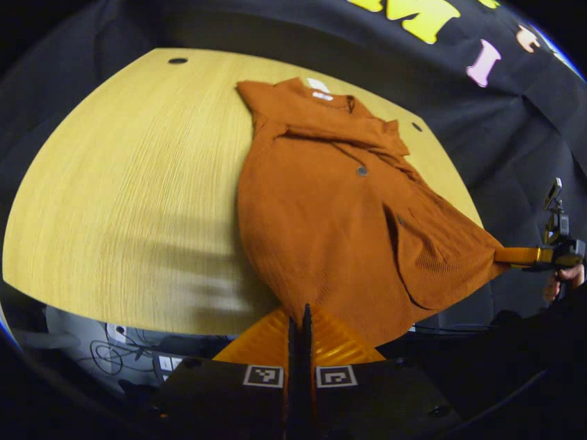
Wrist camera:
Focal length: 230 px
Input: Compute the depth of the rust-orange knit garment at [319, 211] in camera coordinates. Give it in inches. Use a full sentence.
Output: The distance from the camera to the rust-orange knit garment at [319, 211] is 11.6 inches.
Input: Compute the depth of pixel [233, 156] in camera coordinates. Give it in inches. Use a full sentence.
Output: The distance from the camera to pixel [233, 156] is 11.9 inches.
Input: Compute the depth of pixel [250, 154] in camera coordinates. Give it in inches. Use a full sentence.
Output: The distance from the camera to pixel [250, 154] is 11.9 inches.
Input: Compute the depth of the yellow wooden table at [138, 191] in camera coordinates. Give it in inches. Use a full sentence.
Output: The distance from the camera to the yellow wooden table at [138, 191] is 8.9 inches.
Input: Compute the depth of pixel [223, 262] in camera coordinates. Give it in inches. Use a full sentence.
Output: The distance from the camera to pixel [223, 262] is 9.0 inches.
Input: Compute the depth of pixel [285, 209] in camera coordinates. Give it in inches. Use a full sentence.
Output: The distance from the camera to pixel [285, 209] is 10.7 inches.
